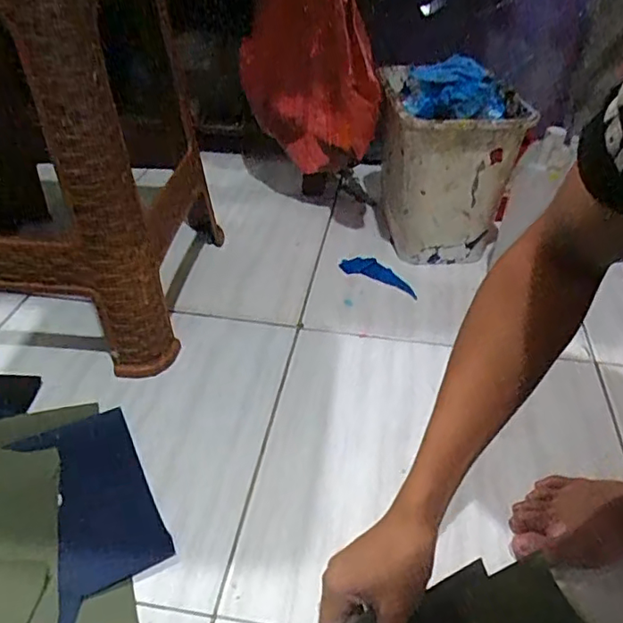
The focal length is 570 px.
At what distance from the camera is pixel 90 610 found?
488 millimetres

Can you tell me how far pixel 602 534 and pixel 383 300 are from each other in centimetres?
44.9

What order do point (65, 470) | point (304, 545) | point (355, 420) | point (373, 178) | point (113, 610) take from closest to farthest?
point (113, 610), point (304, 545), point (65, 470), point (355, 420), point (373, 178)

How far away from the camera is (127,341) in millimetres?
702

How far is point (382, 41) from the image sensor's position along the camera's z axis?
37.18 inches

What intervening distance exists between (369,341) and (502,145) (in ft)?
1.097

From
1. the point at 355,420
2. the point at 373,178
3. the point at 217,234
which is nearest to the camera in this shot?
the point at 355,420

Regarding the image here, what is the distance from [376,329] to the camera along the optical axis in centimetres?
80.8

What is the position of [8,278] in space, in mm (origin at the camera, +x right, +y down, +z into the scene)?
(-351, -37, 668)

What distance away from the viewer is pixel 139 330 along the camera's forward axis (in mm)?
705

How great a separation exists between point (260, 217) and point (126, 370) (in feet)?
1.504

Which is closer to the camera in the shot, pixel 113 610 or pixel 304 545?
pixel 113 610

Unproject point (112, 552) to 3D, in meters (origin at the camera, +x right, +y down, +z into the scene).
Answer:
(-0.186, 0.226, 0.532)

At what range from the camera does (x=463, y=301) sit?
2.794 ft

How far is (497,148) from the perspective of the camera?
0.811m

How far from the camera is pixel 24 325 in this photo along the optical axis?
0.795 meters

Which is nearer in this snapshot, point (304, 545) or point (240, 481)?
point (304, 545)

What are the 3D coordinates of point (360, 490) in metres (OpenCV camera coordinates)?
(0.052, 0.191, 0.605)

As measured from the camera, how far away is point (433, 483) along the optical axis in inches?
16.92

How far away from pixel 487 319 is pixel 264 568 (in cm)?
30.3

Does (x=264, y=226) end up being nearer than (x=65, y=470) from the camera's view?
No

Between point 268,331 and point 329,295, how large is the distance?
126 mm

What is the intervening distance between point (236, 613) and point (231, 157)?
3.149 feet
